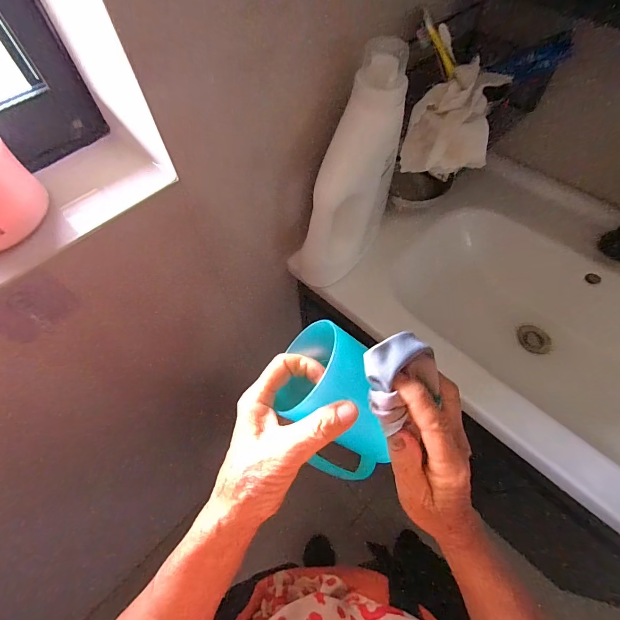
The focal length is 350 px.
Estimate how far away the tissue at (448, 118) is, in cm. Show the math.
Endpoints: (478, 56), (439, 179)
Actual size ≈ 17.8 cm
Size in pixels = √((478 - 439)² + (179 - 56)²) = 129 px
Depth = focal length · actual size / size in pixels = 350 · 17.8 / 129 = 48.3 cm
